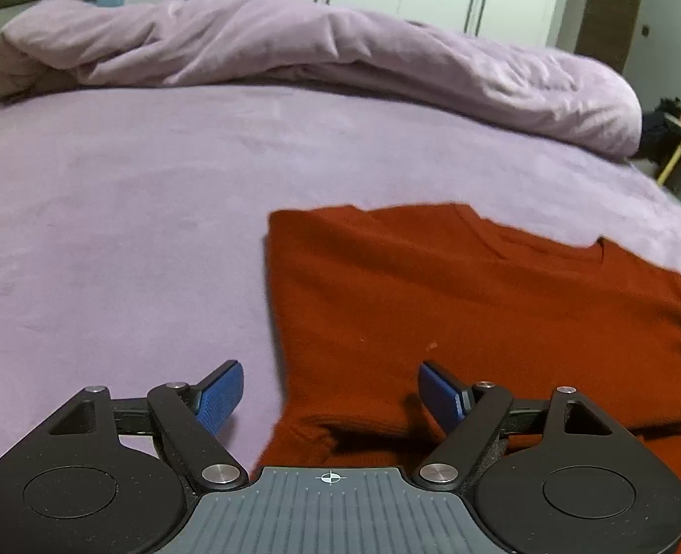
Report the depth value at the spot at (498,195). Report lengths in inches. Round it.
15

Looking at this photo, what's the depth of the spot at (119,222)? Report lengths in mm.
251

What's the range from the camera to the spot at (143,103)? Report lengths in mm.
494

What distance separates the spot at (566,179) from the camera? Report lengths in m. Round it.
0.46

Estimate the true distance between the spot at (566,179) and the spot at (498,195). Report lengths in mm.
197

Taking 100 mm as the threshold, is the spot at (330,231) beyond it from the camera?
yes

